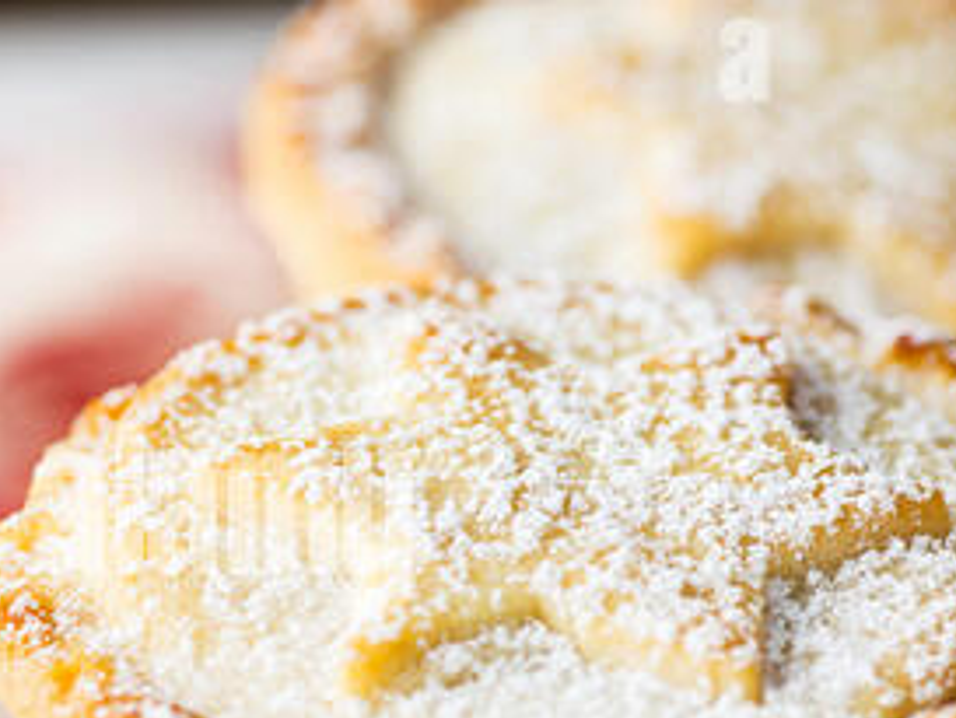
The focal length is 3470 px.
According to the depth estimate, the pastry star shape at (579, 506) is twenty-one centimetres from the camera.
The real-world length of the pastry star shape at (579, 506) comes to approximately four centimetres.
